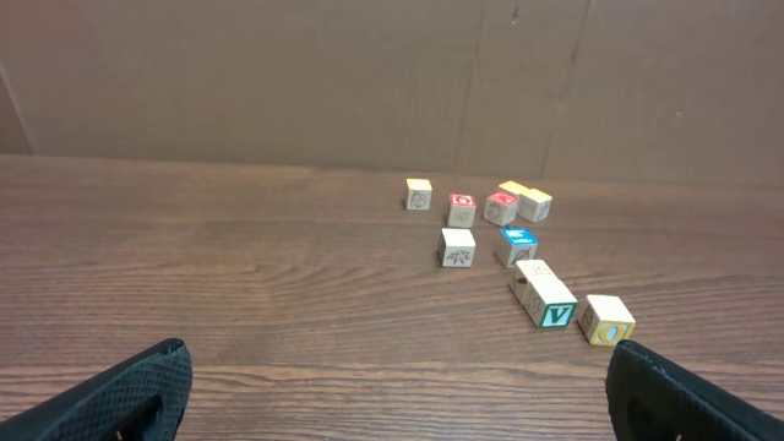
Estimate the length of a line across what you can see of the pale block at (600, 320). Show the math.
True size ~ 4.0 cm
Endpoints: (583, 331), (625, 306)
Size in the image = sqrt((625 - 583)**2 + (331 - 306)**2) = 49 px
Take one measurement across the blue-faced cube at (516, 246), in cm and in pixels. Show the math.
True size ~ 4.3 cm
Endpoints: (495, 246), (537, 246)
Size in the image = 537 - 495 = 42 px
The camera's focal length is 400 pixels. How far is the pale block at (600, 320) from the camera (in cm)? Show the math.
Distance from the camera = focal length * true size / size in the image = 400 * 4.0 / 49 = 32.7 cm
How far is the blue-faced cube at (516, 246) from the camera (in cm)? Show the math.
Distance from the camera = focal length * true size / size in the image = 400 * 4.3 / 42 = 41.0 cm
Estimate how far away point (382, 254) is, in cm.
42.0
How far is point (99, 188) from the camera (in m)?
0.497
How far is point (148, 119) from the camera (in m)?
0.560
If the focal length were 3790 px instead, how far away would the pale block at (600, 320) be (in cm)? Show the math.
Distance from the camera = focal length * true size / size in the image = 3790 * 4.0 / 49 = 309.4 cm
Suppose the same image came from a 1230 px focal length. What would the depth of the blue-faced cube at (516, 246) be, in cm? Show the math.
Distance from the camera = focal length * true size / size in the image = 1230 * 4.3 / 42 = 125.9 cm
